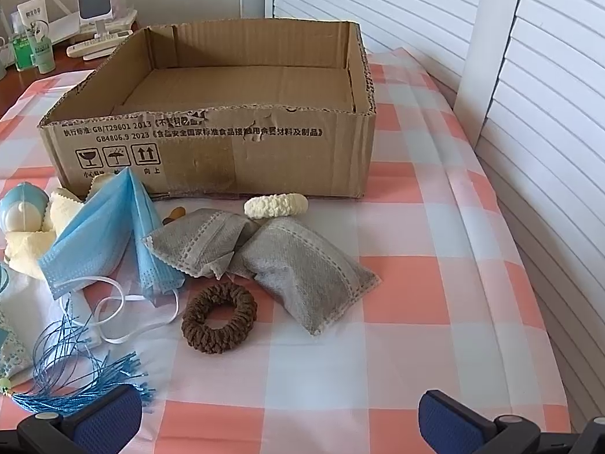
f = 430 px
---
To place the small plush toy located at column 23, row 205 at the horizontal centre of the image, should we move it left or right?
right
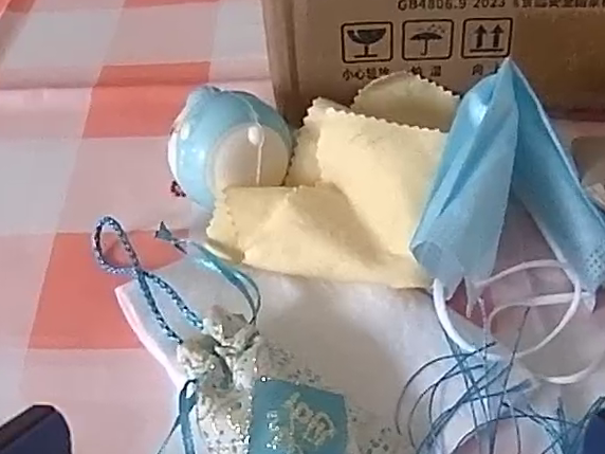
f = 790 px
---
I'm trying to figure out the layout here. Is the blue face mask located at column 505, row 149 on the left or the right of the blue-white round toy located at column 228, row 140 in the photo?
right
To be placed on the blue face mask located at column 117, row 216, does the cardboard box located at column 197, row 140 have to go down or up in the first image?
down
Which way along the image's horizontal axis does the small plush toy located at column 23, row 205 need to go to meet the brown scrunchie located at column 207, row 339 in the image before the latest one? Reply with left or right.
right
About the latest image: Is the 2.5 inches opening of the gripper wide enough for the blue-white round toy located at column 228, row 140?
yep
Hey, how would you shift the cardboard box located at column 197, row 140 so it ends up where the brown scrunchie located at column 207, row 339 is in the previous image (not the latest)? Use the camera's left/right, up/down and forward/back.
right: 0.7 inches, down: 5.3 inches, back: 1.9 inches
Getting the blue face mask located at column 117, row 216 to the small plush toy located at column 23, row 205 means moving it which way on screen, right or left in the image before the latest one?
left
